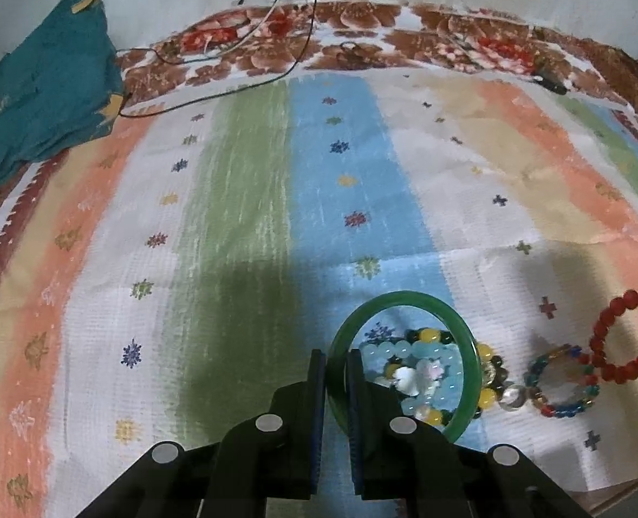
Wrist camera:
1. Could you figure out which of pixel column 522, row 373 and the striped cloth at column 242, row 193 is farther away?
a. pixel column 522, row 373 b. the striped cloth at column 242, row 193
b
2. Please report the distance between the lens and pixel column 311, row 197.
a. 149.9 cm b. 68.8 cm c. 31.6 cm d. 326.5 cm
c
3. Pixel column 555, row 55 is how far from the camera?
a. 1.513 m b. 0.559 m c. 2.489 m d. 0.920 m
b
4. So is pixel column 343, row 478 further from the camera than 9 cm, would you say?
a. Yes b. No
a
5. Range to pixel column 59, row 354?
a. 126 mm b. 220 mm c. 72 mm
b
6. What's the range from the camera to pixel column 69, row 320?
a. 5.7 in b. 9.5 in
b
